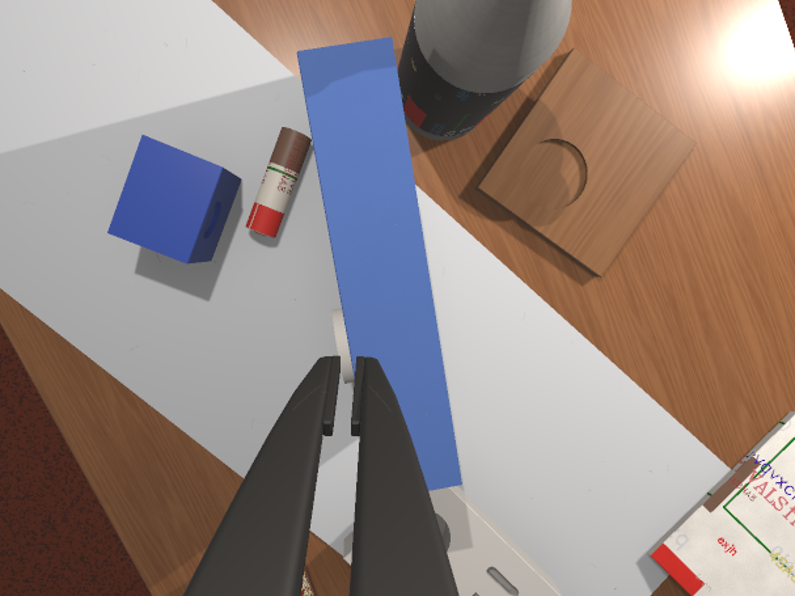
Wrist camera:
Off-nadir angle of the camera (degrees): 7
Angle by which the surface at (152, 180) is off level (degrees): 0
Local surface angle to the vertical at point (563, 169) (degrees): 90
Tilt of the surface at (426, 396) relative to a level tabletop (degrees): 0
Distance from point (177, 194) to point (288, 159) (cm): 8
